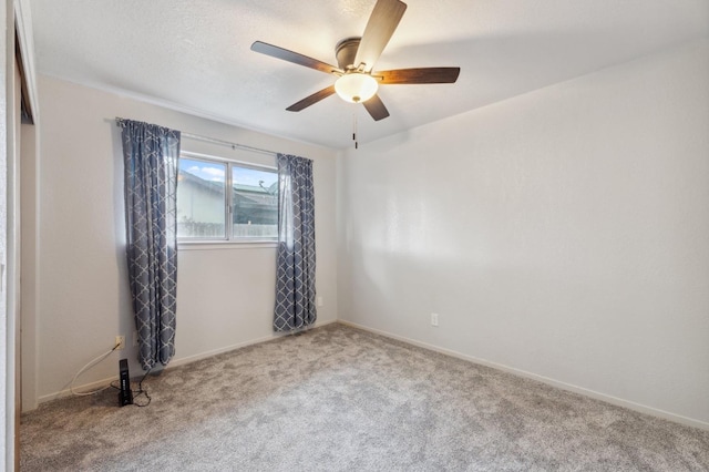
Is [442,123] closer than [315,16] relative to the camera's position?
No

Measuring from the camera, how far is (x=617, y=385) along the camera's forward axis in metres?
2.14

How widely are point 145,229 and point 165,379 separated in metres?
1.21

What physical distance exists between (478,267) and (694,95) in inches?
68.7

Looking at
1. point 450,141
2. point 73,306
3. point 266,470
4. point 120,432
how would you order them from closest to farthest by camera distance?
point 266,470, point 120,432, point 73,306, point 450,141

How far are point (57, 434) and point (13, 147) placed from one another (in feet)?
5.65

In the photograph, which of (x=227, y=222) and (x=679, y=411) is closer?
(x=679, y=411)

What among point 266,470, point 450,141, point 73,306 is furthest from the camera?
point 450,141

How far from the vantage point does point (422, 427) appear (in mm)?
1896

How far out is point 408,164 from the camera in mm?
3352

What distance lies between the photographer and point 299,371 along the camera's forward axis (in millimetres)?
2668

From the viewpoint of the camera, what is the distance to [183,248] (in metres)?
2.86

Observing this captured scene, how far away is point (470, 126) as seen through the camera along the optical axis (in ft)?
9.43

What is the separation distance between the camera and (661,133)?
1.98 meters

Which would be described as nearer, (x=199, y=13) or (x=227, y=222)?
(x=199, y=13)

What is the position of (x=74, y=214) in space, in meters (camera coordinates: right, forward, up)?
(-2.06, 2.31, 0.16)

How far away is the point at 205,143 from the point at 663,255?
3691mm

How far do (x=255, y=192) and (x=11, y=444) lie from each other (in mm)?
2702

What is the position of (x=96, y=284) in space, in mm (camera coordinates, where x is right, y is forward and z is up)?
(-1974, 2398, -369)

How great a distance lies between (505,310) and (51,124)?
3757 mm

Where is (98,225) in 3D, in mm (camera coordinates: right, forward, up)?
(-1969, 2402, 81)

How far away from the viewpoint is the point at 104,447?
1.72 metres

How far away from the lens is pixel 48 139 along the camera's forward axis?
7.26 feet
